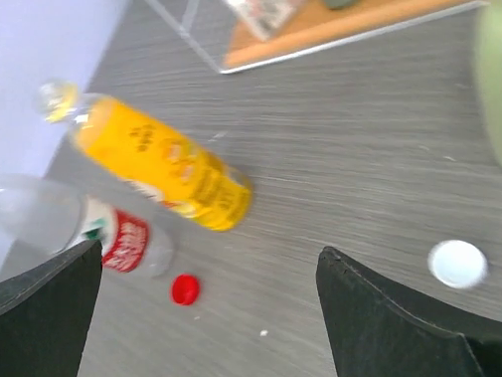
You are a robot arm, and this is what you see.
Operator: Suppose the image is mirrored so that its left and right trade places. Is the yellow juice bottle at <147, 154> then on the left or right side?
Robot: right
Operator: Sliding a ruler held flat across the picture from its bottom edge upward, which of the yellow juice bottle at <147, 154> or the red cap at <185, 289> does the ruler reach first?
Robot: the red cap
